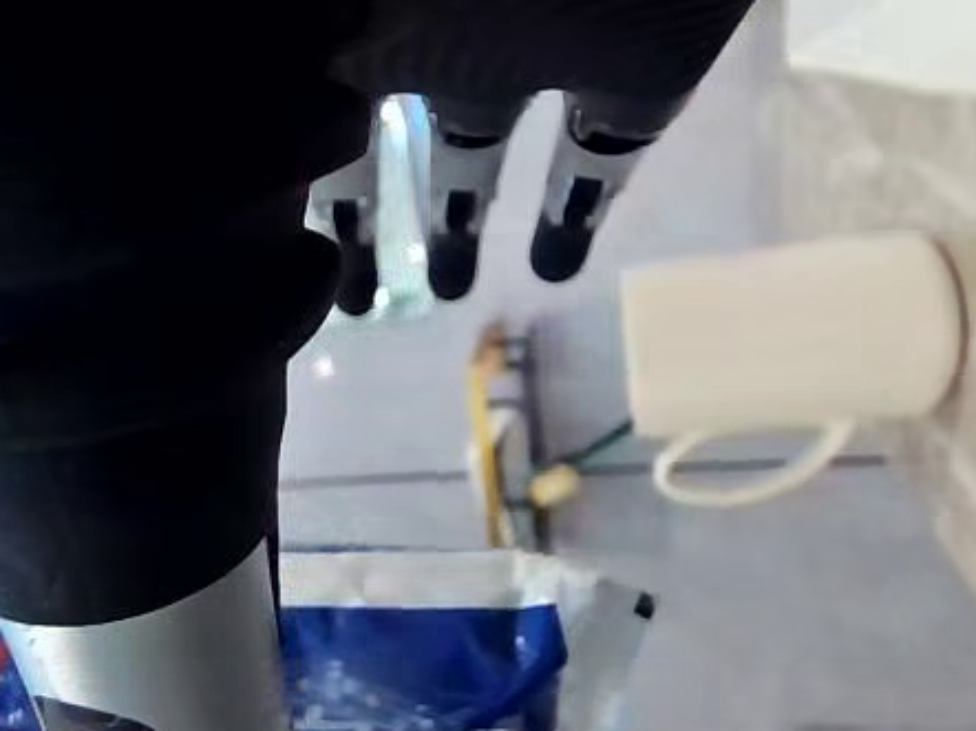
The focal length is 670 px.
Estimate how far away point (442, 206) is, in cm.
15.5
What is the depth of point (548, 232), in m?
0.174
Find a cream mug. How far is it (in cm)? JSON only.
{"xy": [789, 334], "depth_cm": 28.3}
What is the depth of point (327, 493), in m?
0.875
